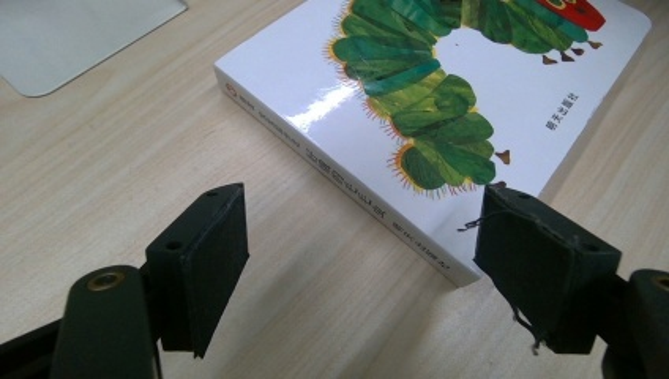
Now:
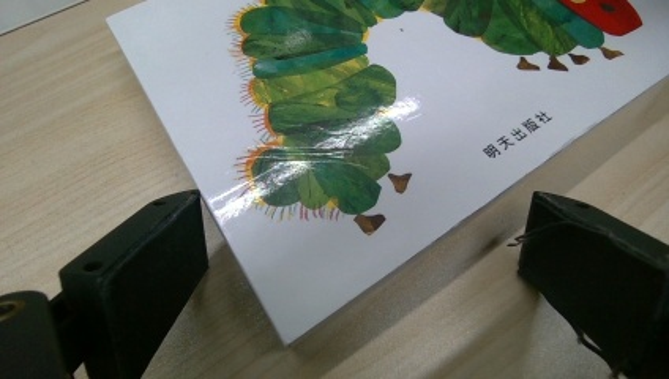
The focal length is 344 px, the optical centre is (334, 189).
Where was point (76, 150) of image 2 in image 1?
[187, 175]
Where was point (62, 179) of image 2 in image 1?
[184, 201]
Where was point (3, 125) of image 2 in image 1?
[111, 162]
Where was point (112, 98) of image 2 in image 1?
[200, 126]
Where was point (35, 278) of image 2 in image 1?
hidden
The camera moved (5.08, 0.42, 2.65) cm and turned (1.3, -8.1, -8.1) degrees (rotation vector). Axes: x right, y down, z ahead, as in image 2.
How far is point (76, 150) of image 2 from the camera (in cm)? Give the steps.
In image 1: (187, 175)
Lens distortion: small
Corrected for the turn = (187, 175) rotated by (-1.3, 8.1, 8.1) degrees = (244, 167)
Shift in x = 244 − 76 = 168 px
Pixels from centre = 244 − 334 = -90 px
Depth = (focal length × move right − pixels from centre × move ahead) / shift = (344 × 5.08 − (-90) × 2.65) / 168 = (1747.52 − (-238.5)) / 168 = 1986.02 / 168 = 11.8 cm
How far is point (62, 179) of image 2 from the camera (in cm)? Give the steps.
In image 1: (184, 201)
Lens distortion: small
Corrected for the turn = (184, 201) rotated by (-1.3, 8.1, 8.1) degrees = (238, 191)
Shift in x = 238 − 62 = 176 px
Pixels from centre = 238 − 334 = -96 px
Depth = (focal length × move right − pixels from centre × move ahead) / shift = (344 × 5.08 − (-96) × 2.65) / 176 = (1747.52 − (-254.4)) / 176 = 2001.92 / 176 = 11.4 cm
